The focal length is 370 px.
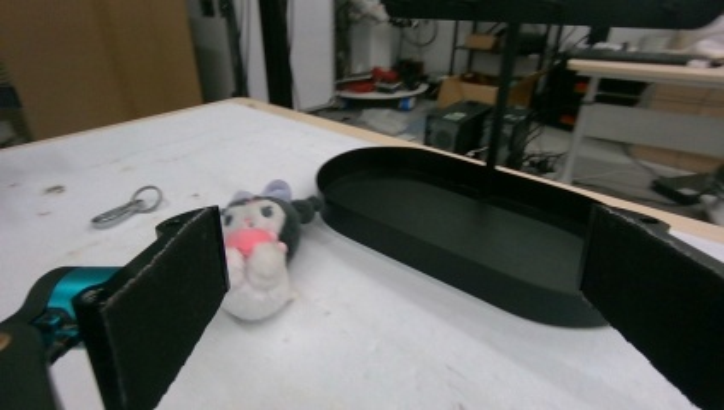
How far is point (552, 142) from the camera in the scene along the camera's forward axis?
2.301 metres

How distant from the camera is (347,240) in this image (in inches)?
12.79

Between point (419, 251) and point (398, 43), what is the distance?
3.654 m

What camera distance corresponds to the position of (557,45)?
2531 millimetres

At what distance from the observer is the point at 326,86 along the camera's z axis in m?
2.875

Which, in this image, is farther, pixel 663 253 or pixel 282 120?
pixel 282 120

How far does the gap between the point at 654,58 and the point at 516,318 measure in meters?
1.405

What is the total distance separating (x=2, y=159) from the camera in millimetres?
473

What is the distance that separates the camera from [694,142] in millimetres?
1579

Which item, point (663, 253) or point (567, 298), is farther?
point (567, 298)

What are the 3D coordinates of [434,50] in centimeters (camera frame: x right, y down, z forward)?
(67.6, -143.3, 345.1)

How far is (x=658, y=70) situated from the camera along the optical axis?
1.122 metres

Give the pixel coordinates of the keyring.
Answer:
(127, 207)

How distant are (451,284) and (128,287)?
0.801 ft

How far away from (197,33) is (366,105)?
1.360 meters

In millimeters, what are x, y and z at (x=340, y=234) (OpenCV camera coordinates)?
(-19, 27, 332)

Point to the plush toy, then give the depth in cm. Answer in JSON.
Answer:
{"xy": [258, 245], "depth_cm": 22.8}

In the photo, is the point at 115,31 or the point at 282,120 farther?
the point at 115,31

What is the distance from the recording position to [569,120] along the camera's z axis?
2.420m
